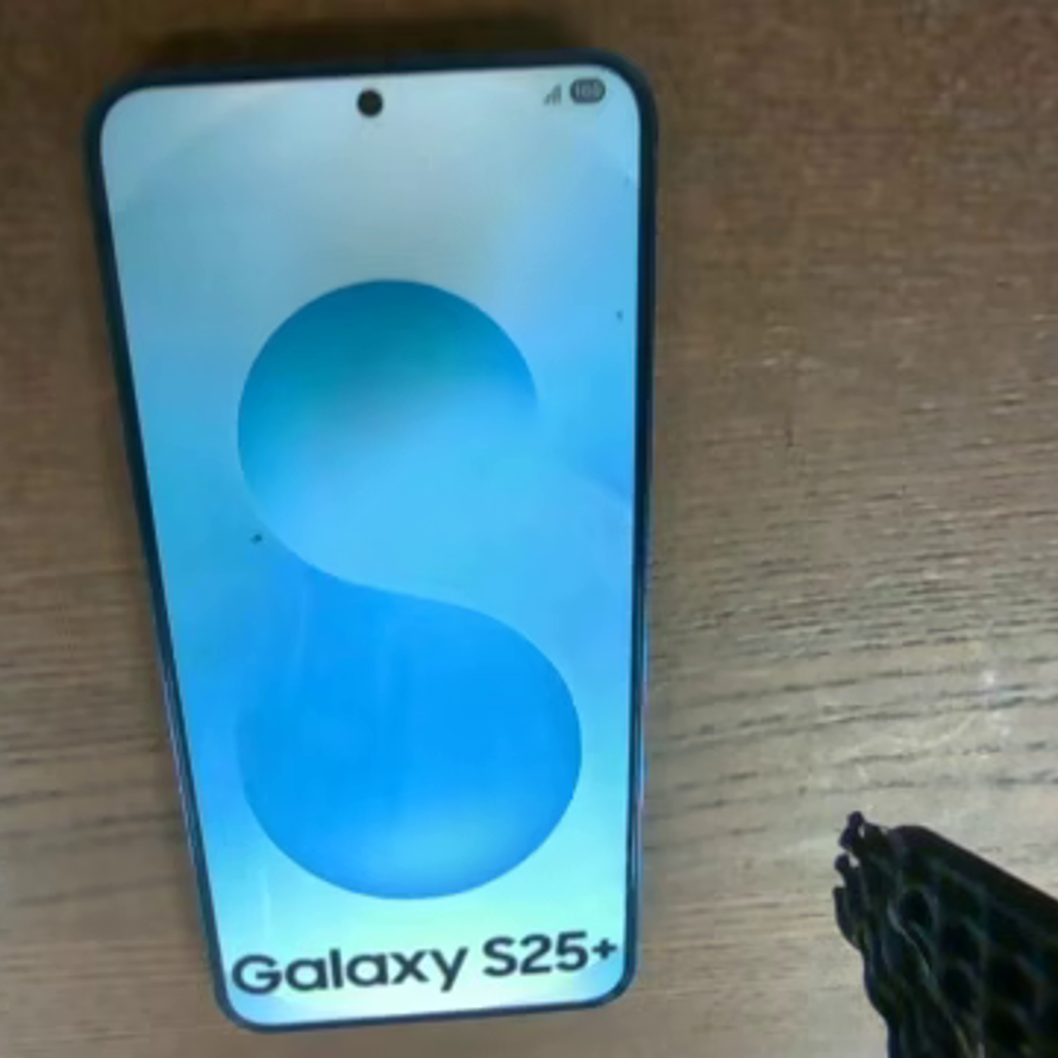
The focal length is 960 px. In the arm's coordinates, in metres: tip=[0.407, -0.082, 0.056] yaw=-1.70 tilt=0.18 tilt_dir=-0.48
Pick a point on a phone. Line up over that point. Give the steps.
Phone: at (377, 224)
Spot straight below the gripper: (404, 645)
Gap right in the image ≈ -0.004 m
Gap up in the image ≈ 0.063 m
Image right, in the arm's axes = (cos(yaw), sin(yaw)) = (cos(-1.70), sin(-1.70)) = (-0.129, -0.992)
Image up, in the arm's axes = (-sin(yaw), cos(yaw)) = (0.992, -0.129)
Move = gap right × image right + gap up × image up = -0.004 × (-0.129, -0.992) + 0.063 × (0.992, -0.129) = (0.063, -0.004) m
Target = tip + move = (0.407, -0.082) + (0.063, -0.004) = (0.470, -0.086) m
Distance to move = √(0.063² + (-0.004)²) = 0.063 m
Already lined up (within 0.02 m)? 0.063 ≥ 0.02, so no
